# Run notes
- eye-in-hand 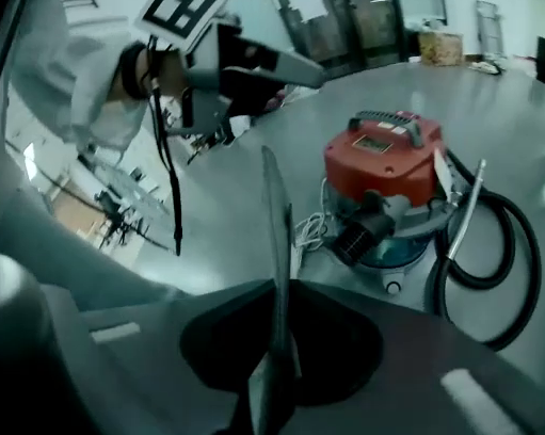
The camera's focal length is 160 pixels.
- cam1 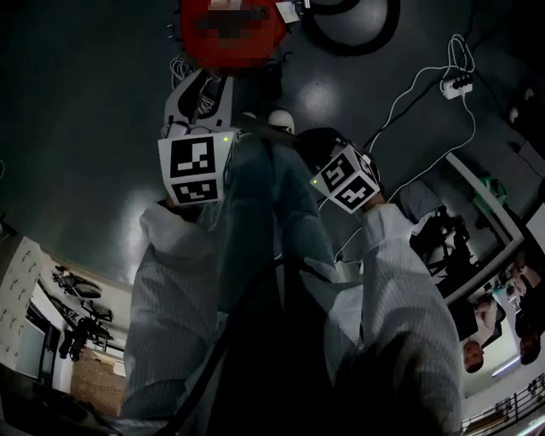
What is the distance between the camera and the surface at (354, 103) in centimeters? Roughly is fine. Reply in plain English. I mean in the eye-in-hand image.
From the look of it, the surface at (354, 103) is 119cm from the camera.
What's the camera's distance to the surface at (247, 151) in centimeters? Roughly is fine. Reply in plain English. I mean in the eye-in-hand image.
The camera sees the surface at (247, 151) at a depth of 162cm.
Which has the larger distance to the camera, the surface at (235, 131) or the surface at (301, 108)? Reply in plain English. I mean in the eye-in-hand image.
Checking the surface at (235, 131) against the surface at (301, 108), the farther from the camera turns out to be the surface at (235, 131).
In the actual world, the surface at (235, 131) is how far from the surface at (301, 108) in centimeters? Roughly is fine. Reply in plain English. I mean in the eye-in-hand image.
Between the surface at (235, 131) and the surface at (301, 108), the distance is 93cm.
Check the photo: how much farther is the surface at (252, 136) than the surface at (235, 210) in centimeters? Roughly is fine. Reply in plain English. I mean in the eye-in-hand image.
Subtracting the depth of the surface at (235, 210) from that of the surface at (252, 136) gives 67cm.
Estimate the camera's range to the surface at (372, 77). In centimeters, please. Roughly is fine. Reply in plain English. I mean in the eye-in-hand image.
The range from the camera to the surface at (372, 77) is 140cm.
